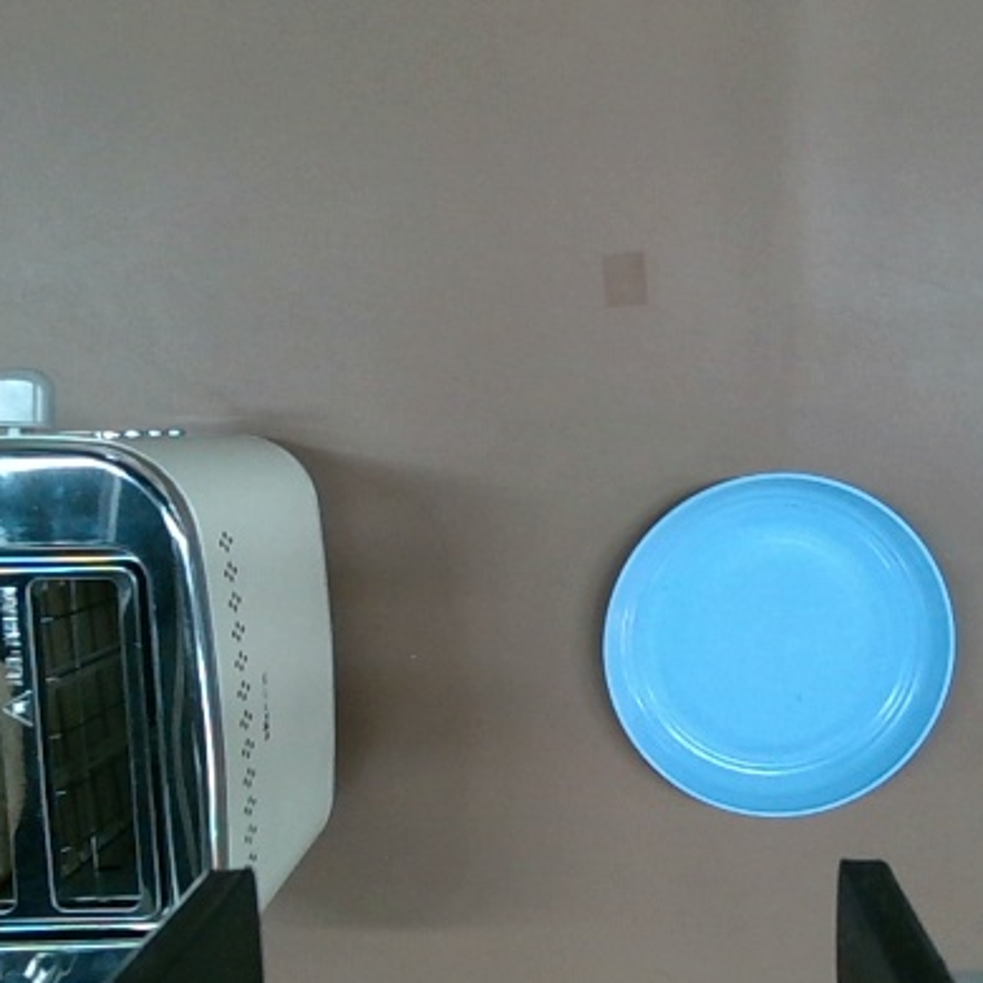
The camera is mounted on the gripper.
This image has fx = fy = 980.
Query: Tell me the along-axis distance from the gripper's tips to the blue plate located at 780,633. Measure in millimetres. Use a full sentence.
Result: The forward offset of the blue plate located at 780,633 from the gripper's fingertips along the gripper's pointing direction is 399 millimetres.
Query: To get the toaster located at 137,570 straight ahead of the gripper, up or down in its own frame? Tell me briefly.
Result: Go up.
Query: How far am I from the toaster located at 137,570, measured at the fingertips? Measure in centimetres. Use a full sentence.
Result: The straight-line distance between the gripper tips and the toaster located at 137,570 is 28.9 centimetres.
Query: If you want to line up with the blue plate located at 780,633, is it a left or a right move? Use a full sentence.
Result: To grasp the blue plate located at 780,633, the jaws have to slide right.
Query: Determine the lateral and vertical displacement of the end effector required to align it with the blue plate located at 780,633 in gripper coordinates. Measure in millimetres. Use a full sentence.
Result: It's 103 millimetres to the right and 40 millimetres down in the gripper's frame.
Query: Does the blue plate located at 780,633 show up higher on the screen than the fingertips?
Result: Yes.
